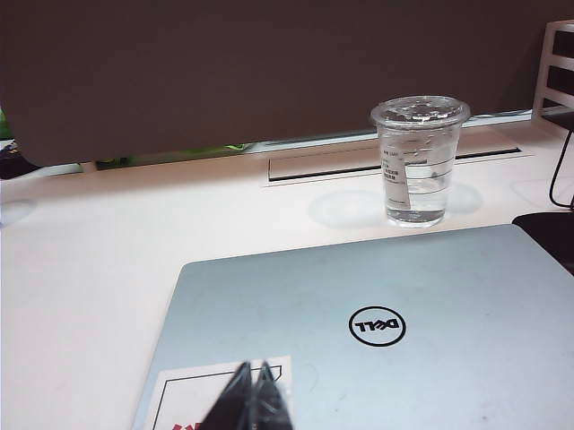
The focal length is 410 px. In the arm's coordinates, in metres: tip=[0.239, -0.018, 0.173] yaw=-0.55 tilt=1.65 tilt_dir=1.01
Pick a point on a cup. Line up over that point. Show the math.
Cup: at (420, 161)
Where the gripper would land: below the image
Gap right in the image ≈ 0.123 m
Gap up in the image ≈ 0.314 m
Image right, in the arm's axes = (cos(yaw), sin(yaw)) = (cos(-0.55), sin(-0.55)) = (0.853, -0.523)
Image up, in the arm's axes = (-sin(yaw), cos(yaw)) = (0.523, 0.853)
Move = gap right · image right + gap up · image up = 0.123 · (0.853, -0.523) + 0.314 · (0.523, 0.853) = (0.269, 0.204) m
New position = tip + move = (0.239, -0.018) + (0.269, 0.204) = (0.508, 0.186) m
Length of the move = √(0.269² + 0.204²) = 0.338 m
Lined up to begin with (within 0.02 m)? 0.338 ≥ 0.02, so no
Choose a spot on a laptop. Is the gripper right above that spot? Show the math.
Laptop: at (403, 296)
Where the gripper would land: below the image
Gap right in the image ≈ 0.077 m
Gap up in the image ≈ 0.192 m
Image right, in the arm's axes = (cos(yaw), sin(yaw)) = (cos(-0.55), sin(-0.55)) = (0.853, -0.523)
Image up, in the arm's axes = (-sin(yaw), cos(yaw)) = (0.523, 0.853)
Move = gap right · image right + gap up · image up = 0.077 · (0.853, -0.523) + 0.192 · (0.523, 0.853) = (0.166, 0.124) m
New position = tip + move = (0.239, -0.018) + (0.166, 0.124) = (0.405, 0.106) m
Length of the move = √(0.166² + 0.124²) = 0.207 m
Lined up (within 0.02 m)? 0.207 ≥ 0.02, so no
